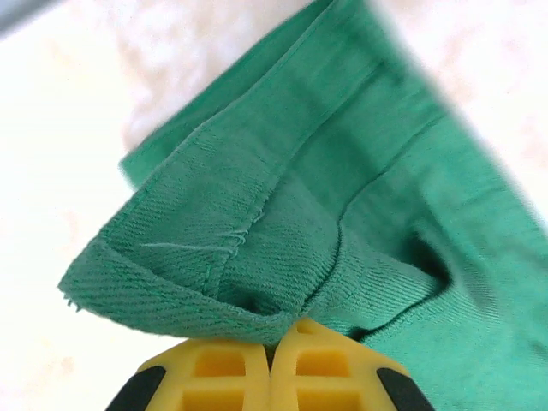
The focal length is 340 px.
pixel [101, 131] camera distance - 159 millimetres
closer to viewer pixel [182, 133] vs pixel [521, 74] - pixel [182, 133]
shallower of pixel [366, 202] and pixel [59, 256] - pixel [59, 256]
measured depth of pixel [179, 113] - 166 millimetres
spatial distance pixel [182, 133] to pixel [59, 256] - 84 millimetres
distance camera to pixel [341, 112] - 187 millimetres
